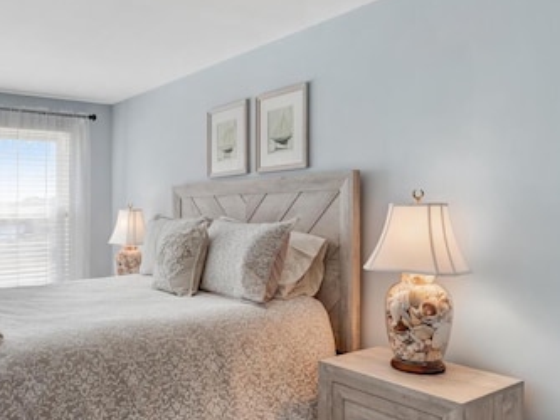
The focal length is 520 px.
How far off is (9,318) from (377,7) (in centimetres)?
231

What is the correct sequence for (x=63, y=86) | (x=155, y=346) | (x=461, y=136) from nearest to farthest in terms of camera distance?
(x=155, y=346)
(x=461, y=136)
(x=63, y=86)

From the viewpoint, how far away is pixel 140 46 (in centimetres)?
322

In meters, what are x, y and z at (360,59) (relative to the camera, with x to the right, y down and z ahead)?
(0.40, -0.78, 2.81)

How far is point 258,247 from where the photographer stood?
8.59 ft

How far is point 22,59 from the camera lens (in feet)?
10.9

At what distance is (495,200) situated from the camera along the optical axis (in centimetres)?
231

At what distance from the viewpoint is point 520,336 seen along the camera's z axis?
225cm

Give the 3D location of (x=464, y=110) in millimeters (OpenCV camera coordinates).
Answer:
(767, -430, 2412)

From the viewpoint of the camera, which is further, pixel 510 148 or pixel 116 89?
pixel 116 89

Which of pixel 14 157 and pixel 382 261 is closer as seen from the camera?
pixel 382 261

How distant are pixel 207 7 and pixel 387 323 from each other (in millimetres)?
1756

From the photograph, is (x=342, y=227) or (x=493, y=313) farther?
(x=342, y=227)

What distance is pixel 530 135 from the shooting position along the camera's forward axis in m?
2.22

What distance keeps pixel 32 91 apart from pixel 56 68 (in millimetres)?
862

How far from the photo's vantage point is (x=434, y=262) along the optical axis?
2.14 metres

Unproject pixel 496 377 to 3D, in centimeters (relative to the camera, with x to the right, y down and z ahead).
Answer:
(80, 64, 219)

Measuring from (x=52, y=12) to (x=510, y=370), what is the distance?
2.67 m

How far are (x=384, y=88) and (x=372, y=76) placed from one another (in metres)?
0.10

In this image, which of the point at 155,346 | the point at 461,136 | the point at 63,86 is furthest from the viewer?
the point at 63,86

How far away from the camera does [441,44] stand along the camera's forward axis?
8.19ft

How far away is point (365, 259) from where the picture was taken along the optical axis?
2.79 metres

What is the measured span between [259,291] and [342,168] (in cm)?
82
